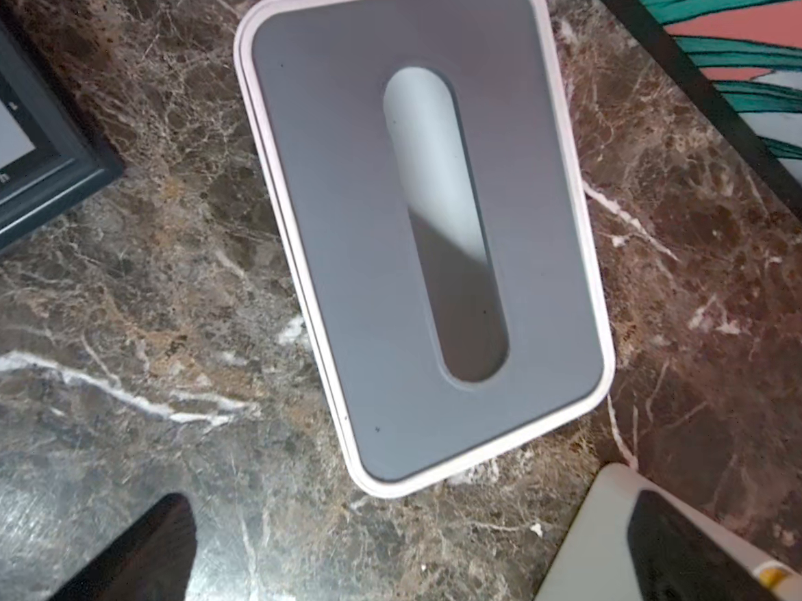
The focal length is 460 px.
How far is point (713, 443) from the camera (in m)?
0.301
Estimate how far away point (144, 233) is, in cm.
20.6
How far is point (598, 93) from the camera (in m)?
0.266
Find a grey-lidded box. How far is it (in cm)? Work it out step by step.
Pixel: (401, 81)
Edge pixels: (287, 258), (581, 183)
Span in the image = √((581 − 287)² + (258 − 183)²) = 303 px
True span ≈ 12.4 cm
Distance = focal length × true span / span in the image = 460 × 12.4 / 303 = 18.8 cm
